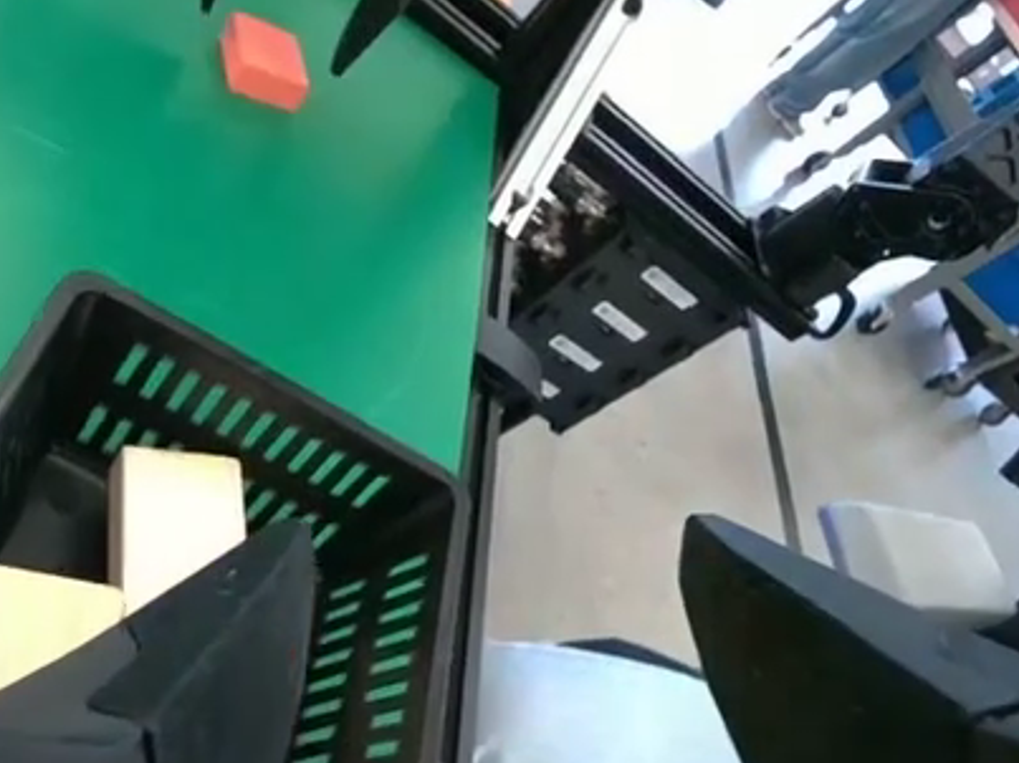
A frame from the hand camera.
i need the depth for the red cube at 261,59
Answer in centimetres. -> 32
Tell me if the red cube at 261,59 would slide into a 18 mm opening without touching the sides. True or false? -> false
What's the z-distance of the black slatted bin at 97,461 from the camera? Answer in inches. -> 8
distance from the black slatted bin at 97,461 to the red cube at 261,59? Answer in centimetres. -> 19
